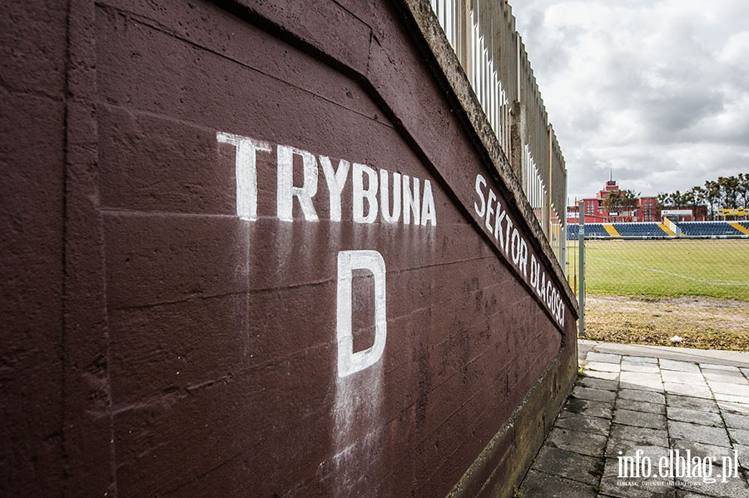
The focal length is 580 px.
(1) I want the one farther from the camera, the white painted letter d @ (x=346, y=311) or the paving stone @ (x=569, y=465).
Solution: The paving stone
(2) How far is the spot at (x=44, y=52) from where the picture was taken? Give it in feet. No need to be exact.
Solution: 6 feet
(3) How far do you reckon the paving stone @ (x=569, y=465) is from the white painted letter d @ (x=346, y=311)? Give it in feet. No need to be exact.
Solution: 9 feet
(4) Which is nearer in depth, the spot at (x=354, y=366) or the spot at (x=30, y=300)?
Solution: The spot at (x=30, y=300)
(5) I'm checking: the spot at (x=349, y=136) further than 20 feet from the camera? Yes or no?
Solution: No
